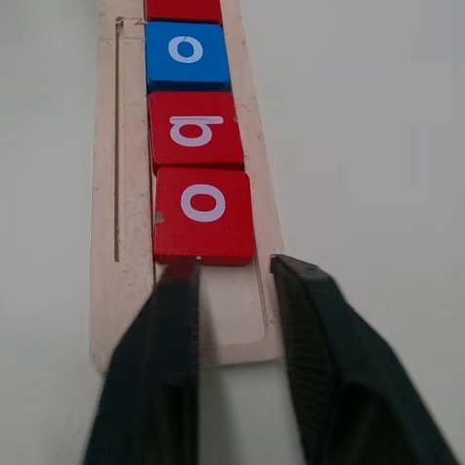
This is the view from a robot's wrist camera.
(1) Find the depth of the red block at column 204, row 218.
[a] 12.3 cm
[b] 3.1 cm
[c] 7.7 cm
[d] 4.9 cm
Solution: [a] 12.3 cm
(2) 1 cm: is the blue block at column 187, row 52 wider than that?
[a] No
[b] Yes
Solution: [b] Yes
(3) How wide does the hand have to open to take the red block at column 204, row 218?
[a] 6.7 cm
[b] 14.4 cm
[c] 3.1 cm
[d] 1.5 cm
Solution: [c] 3.1 cm
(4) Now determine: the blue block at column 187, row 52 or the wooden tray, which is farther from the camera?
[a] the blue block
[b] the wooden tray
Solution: [a] the blue block
